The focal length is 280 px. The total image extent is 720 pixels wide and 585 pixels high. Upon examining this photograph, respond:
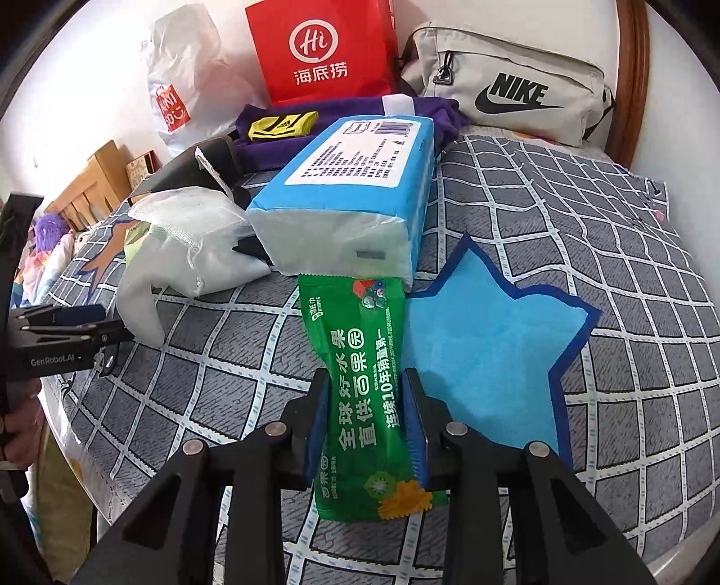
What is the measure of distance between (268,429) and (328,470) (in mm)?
38

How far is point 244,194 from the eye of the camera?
0.26 meters

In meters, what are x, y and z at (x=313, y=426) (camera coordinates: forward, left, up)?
(0.079, 0.016, -0.037)

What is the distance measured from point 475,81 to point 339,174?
34.8 centimetres

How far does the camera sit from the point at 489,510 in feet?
0.15

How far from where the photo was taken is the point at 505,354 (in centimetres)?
12.1

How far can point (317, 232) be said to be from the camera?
0.445 feet

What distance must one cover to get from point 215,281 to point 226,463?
13.1cm

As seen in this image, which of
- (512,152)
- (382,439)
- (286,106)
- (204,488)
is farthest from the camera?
(286,106)

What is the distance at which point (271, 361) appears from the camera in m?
0.14

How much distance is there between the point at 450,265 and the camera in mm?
165

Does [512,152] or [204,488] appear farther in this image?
[512,152]

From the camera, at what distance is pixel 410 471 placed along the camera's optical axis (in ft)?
0.31

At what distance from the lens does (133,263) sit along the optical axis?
0.414 feet

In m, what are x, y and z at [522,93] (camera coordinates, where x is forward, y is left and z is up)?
(0.270, -0.232, 0.317)

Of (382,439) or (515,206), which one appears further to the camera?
(515,206)

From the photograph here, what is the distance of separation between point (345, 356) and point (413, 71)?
46.3cm

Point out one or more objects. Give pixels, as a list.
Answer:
- beige waist bag [508, 86]
